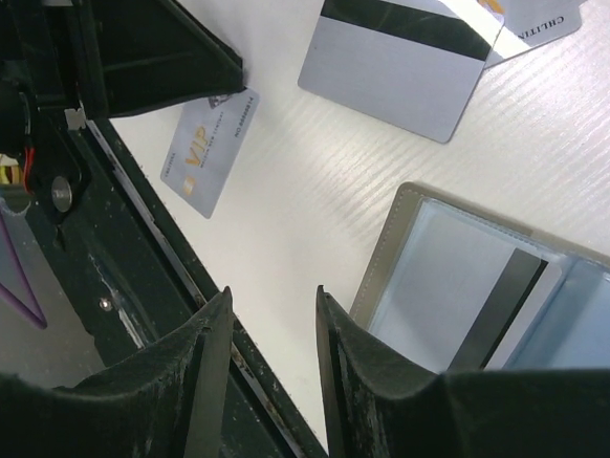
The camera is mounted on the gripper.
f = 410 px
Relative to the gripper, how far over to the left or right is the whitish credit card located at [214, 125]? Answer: The side offset from the fingertips to the whitish credit card located at [214, 125] works out to 4.0 cm left.
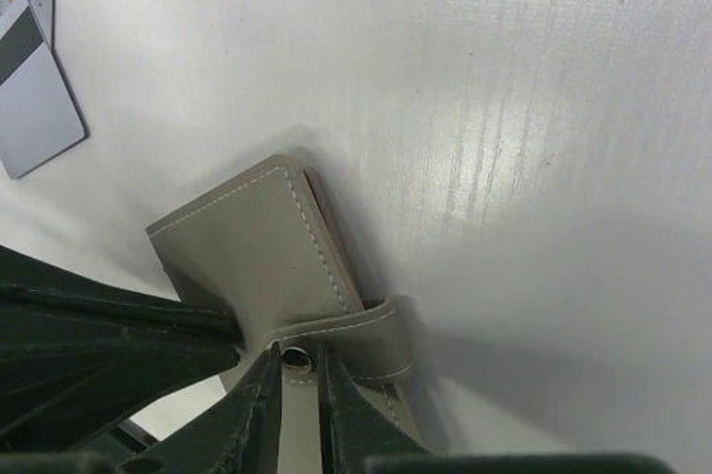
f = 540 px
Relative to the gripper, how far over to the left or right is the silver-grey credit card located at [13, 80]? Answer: The side offset from the fingertips to the silver-grey credit card located at [13, 80] works out to 12.2 cm left.
